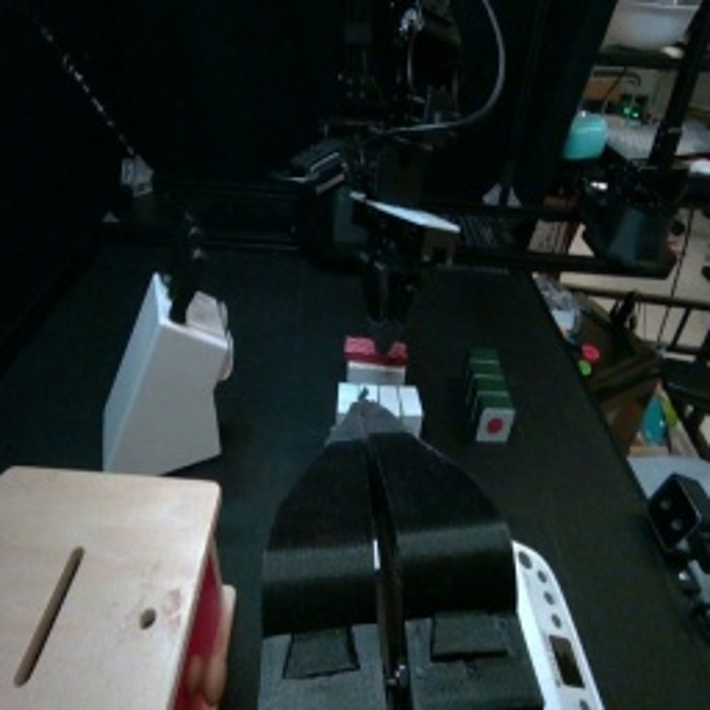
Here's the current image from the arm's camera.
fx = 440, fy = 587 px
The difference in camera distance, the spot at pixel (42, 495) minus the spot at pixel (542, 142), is -57 cm.
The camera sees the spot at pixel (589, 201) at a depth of 85 cm.
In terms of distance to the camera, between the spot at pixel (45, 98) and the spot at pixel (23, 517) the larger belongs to the spot at pixel (45, 98).
